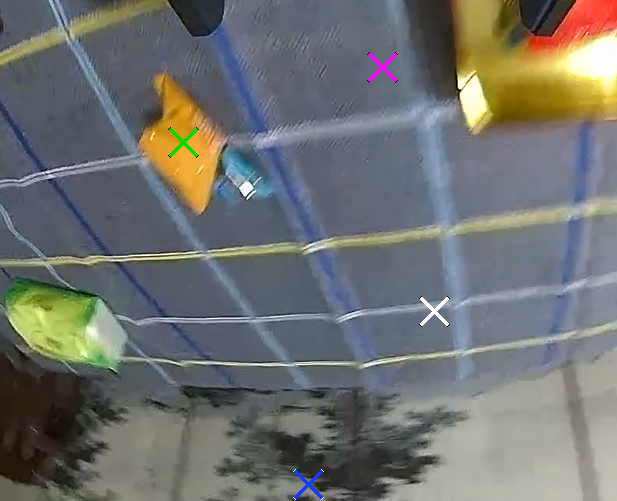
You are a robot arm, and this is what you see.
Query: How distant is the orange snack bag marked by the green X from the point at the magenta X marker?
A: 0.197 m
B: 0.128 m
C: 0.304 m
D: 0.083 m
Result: B: 0.128 m
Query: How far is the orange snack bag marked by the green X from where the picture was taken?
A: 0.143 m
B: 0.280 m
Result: B: 0.280 m
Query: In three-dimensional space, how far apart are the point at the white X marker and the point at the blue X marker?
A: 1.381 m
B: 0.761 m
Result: B: 0.761 m
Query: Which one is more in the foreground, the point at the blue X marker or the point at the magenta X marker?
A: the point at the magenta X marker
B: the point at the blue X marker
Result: A: the point at the magenta X marker
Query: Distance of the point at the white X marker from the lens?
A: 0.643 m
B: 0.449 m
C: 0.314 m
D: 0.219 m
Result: B: 0.449 m
